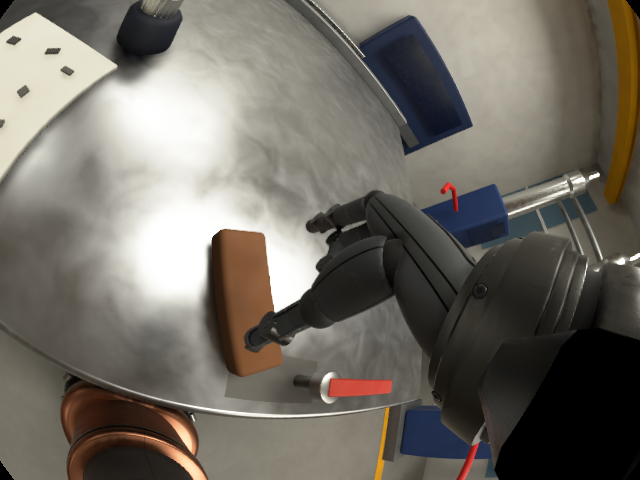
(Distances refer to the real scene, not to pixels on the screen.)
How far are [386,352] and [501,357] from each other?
16.28 inches

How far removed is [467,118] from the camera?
7.469 feet

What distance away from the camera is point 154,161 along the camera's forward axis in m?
0.17

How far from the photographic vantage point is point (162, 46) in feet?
0.58

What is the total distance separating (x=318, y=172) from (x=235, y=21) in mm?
394

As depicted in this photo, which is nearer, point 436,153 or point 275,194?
point 275,194

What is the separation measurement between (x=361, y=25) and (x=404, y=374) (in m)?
3.02

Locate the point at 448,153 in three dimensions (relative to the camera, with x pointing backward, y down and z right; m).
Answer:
(-3.091, -1.342, 1.993)

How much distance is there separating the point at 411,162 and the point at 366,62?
1.83 metres

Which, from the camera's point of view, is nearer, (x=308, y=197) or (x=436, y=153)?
(x=308, y=197)

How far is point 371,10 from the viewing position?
5.323 feet

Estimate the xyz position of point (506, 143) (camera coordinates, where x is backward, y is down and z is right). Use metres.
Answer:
(-2.610, -1.498, 2.896)

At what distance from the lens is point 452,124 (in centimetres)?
236.2

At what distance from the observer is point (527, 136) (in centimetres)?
236.1

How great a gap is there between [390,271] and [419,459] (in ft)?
12.94

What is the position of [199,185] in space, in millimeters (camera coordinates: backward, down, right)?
(-209, -54, -120)

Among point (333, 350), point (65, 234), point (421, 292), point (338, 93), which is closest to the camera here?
point (421, 292)

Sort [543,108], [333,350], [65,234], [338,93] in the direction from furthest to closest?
[543,108], [338,93], [333,350], [65,234]

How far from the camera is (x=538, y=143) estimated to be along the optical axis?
2.37 meters

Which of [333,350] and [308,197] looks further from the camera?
[308,197]

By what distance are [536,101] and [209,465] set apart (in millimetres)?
4827

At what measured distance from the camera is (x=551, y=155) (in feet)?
7.93

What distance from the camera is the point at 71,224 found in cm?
10.7
